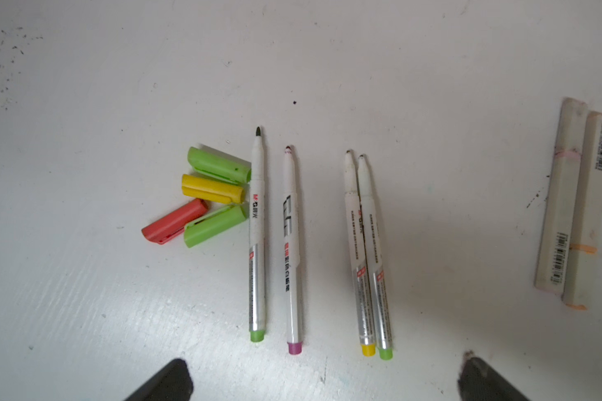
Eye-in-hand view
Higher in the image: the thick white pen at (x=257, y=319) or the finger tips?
The thick white pen at (x=257, y=319) is higher in the image.
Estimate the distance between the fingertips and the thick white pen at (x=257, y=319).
9.7 centimeters, roughly.
